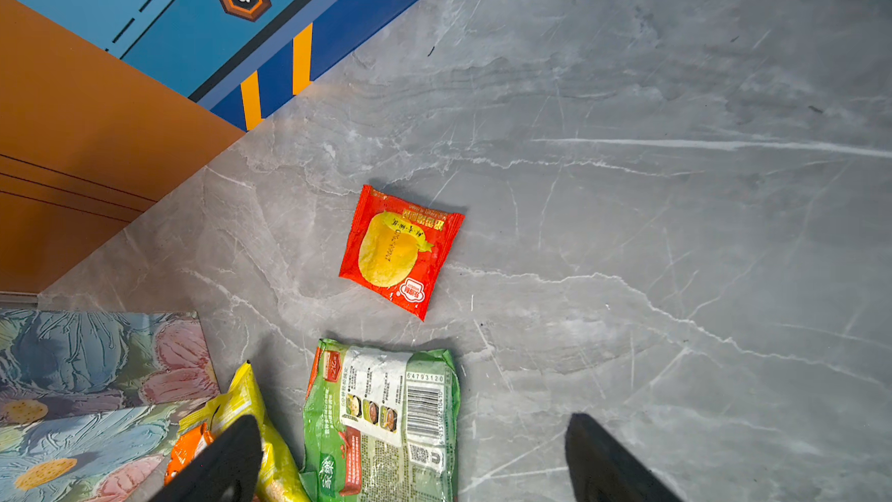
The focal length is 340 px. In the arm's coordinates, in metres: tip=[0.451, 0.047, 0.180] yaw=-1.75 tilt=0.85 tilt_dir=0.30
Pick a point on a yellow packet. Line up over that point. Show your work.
Yellow packet: pixel (283, 494)
Spot straight below the gripper: (526, 378)
Gap right in the picture ≈ -0.197 m
Gap up in the picture ≈ -0.093 m
Picture right, in the arm's axes = (cos(yaw), sin(yaw)) = (cos(-1.75), sin(-1.75)) = (-0.178, -0.984)
Picture up, in the arm's axes = (-sin(yaw), cos(yaw)) = (0.984, -0.178)
Move = gap right * picture right + gap up * picture up = -0.197 * (-0.178, -0.984) + (-0.093) * (0.984, -0.178) = (-0.056, 0.210) m
Target = tip + move = (0.451, 0.047) + (-0.056, 0.210) = (0.395, 0.257) m
Distance to move = sqrt((-0.056)^2 + 0.210^2) = 0.217 m
Already lined up (within 0.02 m)? 0.217 >= 0.02, so no
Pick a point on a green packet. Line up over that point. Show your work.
Green packet: pixel (384, 399)
Spot straight below the gripper: (526, 378)
Gap right in the picture ≈ -0.106 m
Gap up in the picture ≈ -0.019 m
Picture right, in the arm's axes = (cos(yaw), sin(yaw)) = (cos(-1.75), sin(-1.75)) = (-0.178, -0.984)
Picture up, in the arm's axes = (-sin(yaw), cos(yaw)) = (0.984, -0.178)
Move = gap right * picture right + gap up * picture up = -0.106 * (-0.178, -0.984) + (-0.019) * (0.984, -0.178) = (0.000, 0.108) m
Target = tip + move = (0.451, 0.047) + (0.000, 0.108) = (0.451, 0.155) m
Distance to move = sqrt(0.000^2 + 0.108^2) = 0.108 m
Already lined up (within 0.02 m)? 0.108 >= 0.02, so no
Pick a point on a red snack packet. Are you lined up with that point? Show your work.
Red snack packet: pixel (401, 236)
Spot straight below the gripper: (526, 378)
Gap right in the picture ≈ -0.093 m
Gap up in the picture ≈ 0.102 m
Picture right, in the arm's axes = (cos(yaw), sin(yaw)) = (cos(-1.75), sin(-1.75)) = (-0.178, -0.984)
Picture up, in the arm's axes = (-sin(yaw), cos(yaw)) = (0.984, -0.178)
Move = gap right * picture right + gap up * picture up = -0.093 * (-0.178, -0.984) + 0.102 * (0.984, -0.178) = (0.117, 0.073) m
Target = tip + move = (0.451, 0.047) + (0.117, 0.073) = (0.568, 0.120) m
Distance to move = sqrt(0.117^2 + 0.073^2) = 0.138 m
Lined up (within 0.02 m)? 0.138 >= 0.02, so no
